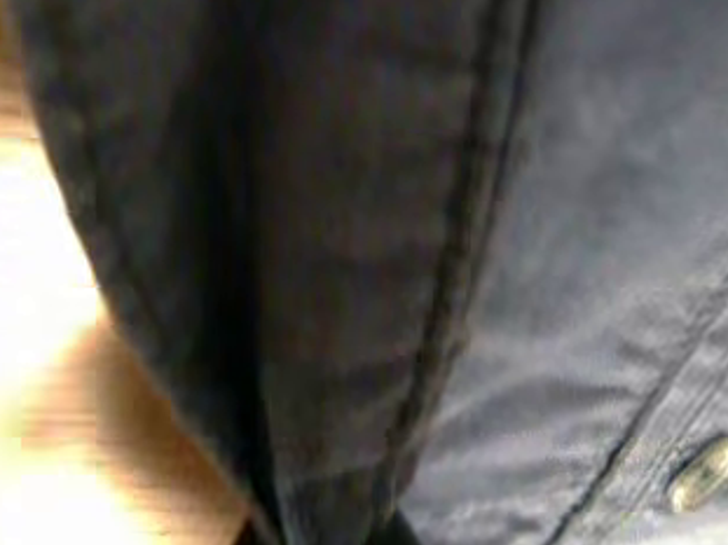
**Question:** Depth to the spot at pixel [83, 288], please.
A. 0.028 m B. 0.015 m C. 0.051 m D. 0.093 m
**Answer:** D.

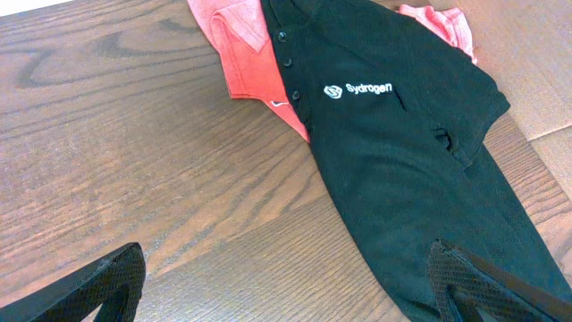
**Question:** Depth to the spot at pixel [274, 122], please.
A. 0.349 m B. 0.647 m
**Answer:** A.

